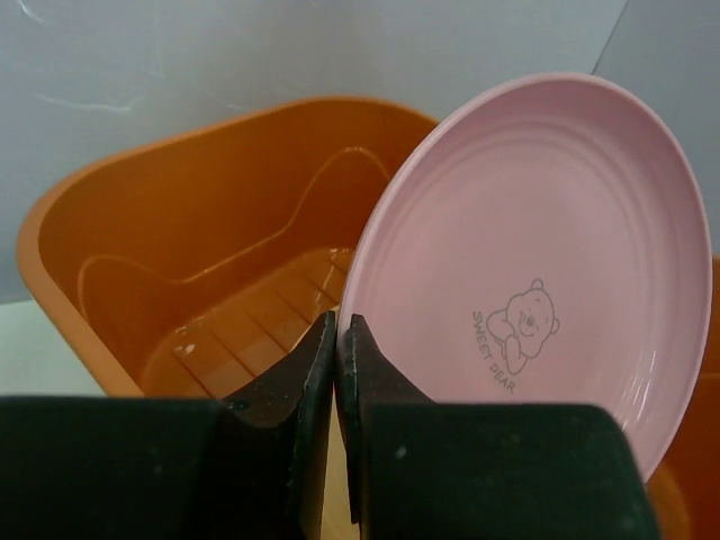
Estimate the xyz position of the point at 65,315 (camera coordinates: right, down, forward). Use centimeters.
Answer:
(-11.0, 1.4, 16.2)

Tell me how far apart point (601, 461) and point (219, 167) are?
0.970ft

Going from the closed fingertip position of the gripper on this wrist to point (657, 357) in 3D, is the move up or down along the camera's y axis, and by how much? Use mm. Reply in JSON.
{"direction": "down", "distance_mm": 22}

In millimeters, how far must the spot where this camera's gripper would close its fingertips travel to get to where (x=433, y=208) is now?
55

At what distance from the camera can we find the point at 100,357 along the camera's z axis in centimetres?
15.1

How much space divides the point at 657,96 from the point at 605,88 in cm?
34.6

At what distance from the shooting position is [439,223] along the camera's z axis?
164 millimetres

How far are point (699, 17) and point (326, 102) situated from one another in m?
0.341

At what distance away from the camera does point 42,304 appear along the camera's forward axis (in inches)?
6.58

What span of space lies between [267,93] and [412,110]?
0.409 ft

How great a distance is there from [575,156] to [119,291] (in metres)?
0.256

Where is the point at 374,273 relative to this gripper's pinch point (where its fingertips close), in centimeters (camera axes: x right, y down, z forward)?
(1.1, -1.8, 0.0)

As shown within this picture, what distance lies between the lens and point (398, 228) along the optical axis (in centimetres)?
15.6

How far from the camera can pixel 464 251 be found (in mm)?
170

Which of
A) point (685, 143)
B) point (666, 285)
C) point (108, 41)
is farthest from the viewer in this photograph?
point (685, 143)

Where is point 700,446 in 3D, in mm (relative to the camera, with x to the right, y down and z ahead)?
(218, 109, 279)

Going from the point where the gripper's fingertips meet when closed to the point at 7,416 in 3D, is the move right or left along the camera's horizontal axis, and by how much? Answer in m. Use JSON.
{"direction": "left", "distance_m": 0.021}

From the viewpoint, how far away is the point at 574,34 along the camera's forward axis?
1.421 feet

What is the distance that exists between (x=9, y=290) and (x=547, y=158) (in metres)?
0.432

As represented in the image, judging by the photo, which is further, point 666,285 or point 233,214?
point 233,214

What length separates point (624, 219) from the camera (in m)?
0.198

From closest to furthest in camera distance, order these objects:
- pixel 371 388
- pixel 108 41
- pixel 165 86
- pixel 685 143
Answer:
pixel 371 388
pixel 108 41
pixel 165 86
pixel 685 143

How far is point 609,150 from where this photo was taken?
0.183 m

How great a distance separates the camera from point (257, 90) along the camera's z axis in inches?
14.23

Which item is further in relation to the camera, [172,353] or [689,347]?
[172,353]

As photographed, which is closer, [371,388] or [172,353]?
[371,388]

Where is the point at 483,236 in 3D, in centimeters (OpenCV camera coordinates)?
(4.8, -1.6, 17.3)
